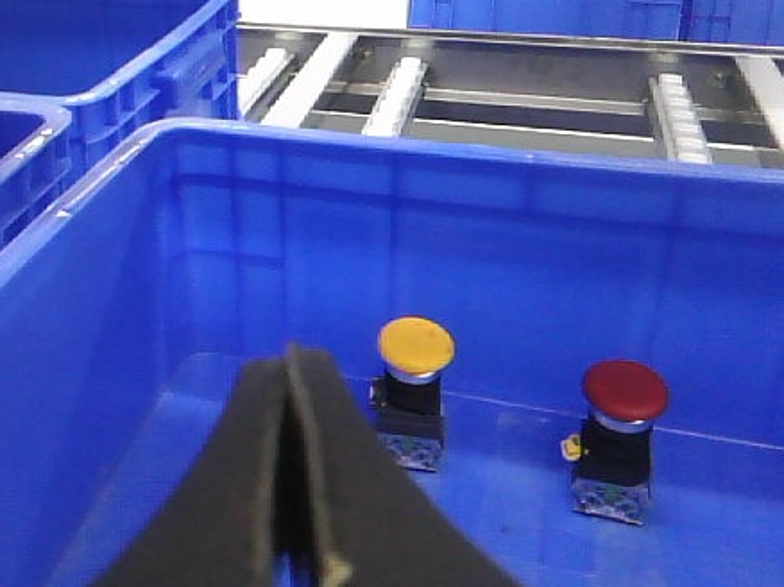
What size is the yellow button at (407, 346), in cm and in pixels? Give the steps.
Actual size ≈ 3.6 cm
Endpoints: (380, 346), (453, 346)
Size in pixels = 453 - 380 = 73 px
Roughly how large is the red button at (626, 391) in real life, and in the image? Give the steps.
Actual size ≈ 3.6 cm
Endpoints: (584, 391), (666, 391)
Size in pixels = 666 - 584 = 82 px
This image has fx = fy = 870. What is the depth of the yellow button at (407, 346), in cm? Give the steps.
Distance from the camera = focal length * actual size / size in pixels = 870 * 3.6 / 73 = 42.9 cm
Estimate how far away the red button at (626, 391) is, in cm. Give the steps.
Distance from the camera = focal length * actual size / size in pixels = 870 * 3.6 / 82 = 38.2 cm
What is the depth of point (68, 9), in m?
0.840
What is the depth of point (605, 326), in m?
0.458
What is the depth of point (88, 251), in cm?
41.1
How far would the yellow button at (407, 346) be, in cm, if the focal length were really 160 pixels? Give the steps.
Distance from the camera = focal length * actual size / size in pixels = 160 * 3.6 / 73 = 7.9 cm
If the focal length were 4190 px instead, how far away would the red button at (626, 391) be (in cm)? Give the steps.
Distance from the camera = focal length * actual size / size in pixels = 4190 * 3.6 / 82 = 184.0 cm
